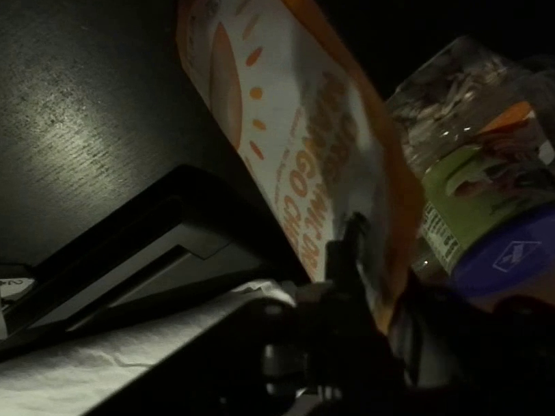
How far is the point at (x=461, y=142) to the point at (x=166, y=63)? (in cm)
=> 18.3 cm
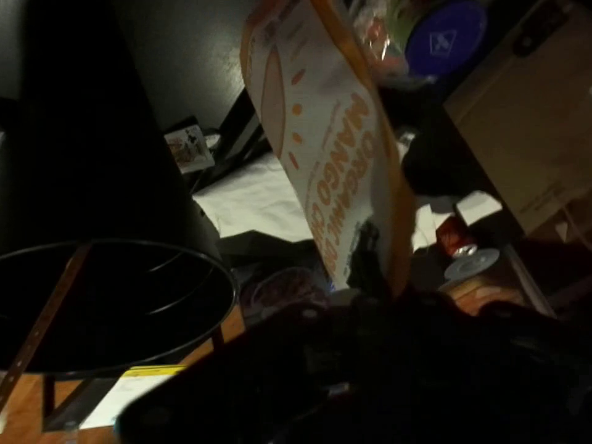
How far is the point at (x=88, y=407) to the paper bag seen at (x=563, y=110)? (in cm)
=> 282.4 cm
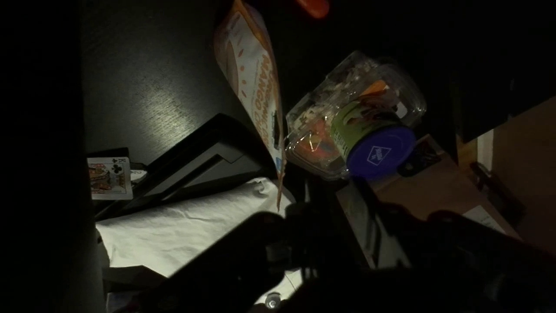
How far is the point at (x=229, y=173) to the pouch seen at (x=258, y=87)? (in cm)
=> 24.7 cm
